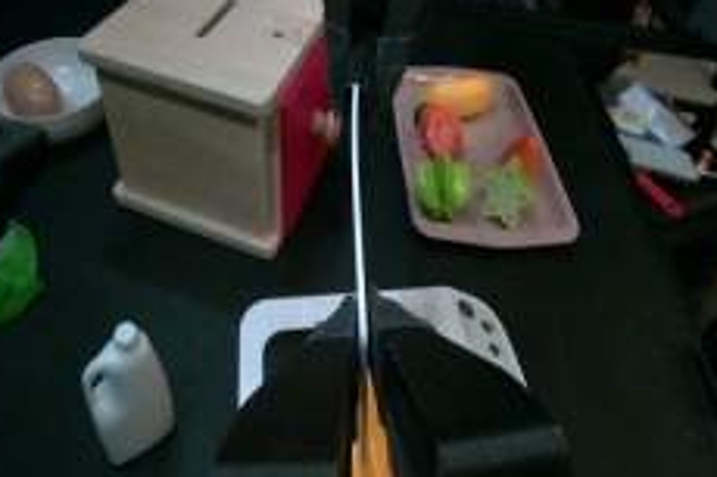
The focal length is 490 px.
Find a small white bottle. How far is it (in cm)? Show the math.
Location: (129, 400)
Opposite edges: (109, 340), (146, 449)
Size in the image = √((146 - 109)² + (449 - 340)²) = 115 px
Physical size ≈ 6.2 cm
Depth = focal length · physical size / size in the image = 490 · 6.2 / 115 = 26.4 cm
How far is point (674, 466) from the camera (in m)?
0.317
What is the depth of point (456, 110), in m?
0.519
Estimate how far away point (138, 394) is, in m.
0.276
